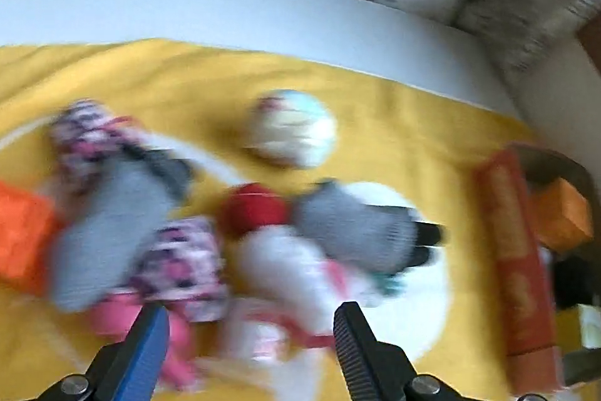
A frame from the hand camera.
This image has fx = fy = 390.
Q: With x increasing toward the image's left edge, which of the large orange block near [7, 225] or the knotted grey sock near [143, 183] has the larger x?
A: the large orange block
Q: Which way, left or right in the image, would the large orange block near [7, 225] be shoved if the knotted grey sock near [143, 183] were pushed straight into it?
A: left
